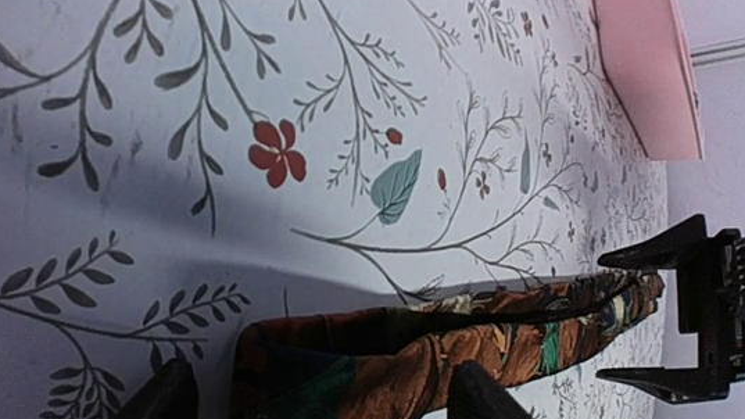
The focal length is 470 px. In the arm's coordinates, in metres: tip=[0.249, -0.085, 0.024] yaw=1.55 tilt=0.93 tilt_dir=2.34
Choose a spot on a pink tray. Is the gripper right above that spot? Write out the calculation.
Pink tray: pixel (647, 60)
Spot straight below the gripper: (322, 383)
Offset right in the image ~ 0.384 m
Offset up in the image ~ 0.169 m
Image right, in the arm's axes = (cos(yaw), sin(yaw)) = (cos(1.55), sin(1.55)) = (0.021, 1.000)
Image up, in the arm's axes = (-sin(yaw), cos(yaw)) = (-1.000, 0.021)
Move = offset right * image right + offset up * image up = 0.384 * (0.021, 1.000) + 0.169 * (-1.000, 0.021) = (-0.161, 0.388) m
Target = tip + move = (0.249, -0.085) + (-0.161, 0.388) = (0.088, 0.303) m
Distance to move = sqrt((-0.161)**2 + 0.388**2) = 0.420 m
Lined up (within 0.02 m)? 0.420 >= 0.02, so no
